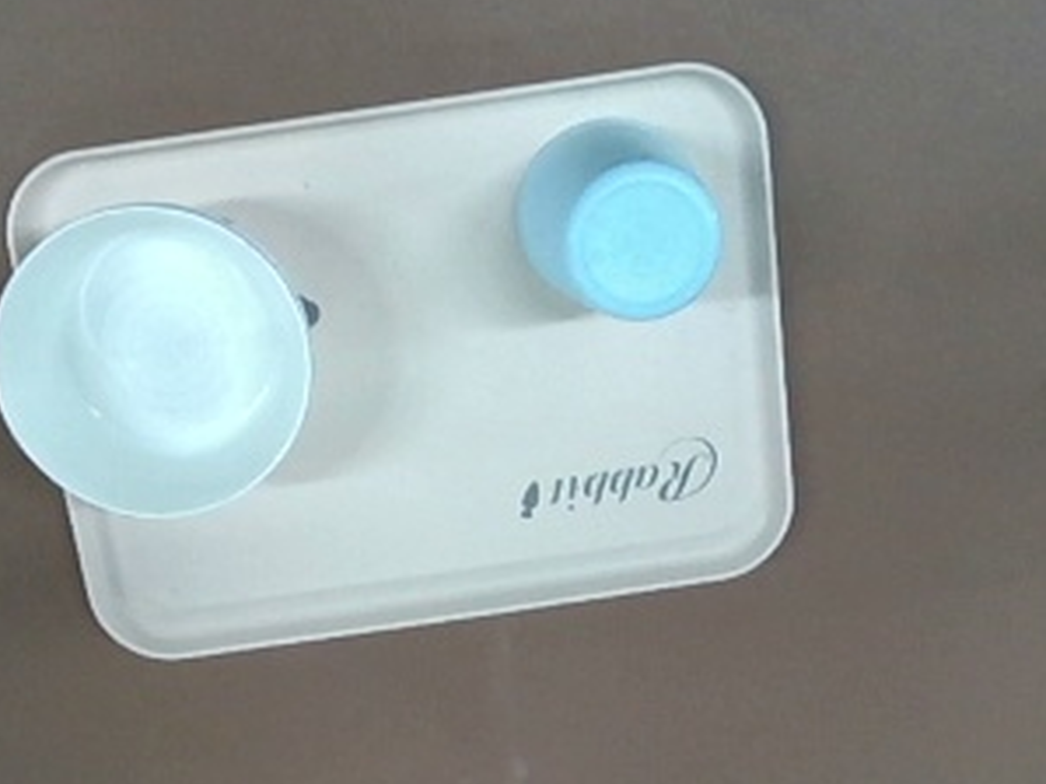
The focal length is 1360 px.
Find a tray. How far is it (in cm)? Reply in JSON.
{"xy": [505, 453], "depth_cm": 58.3}
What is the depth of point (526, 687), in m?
0.615
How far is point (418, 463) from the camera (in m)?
0.583
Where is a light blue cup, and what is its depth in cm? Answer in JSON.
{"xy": [613, 218], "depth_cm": 46.6}
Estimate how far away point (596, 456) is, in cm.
58.5
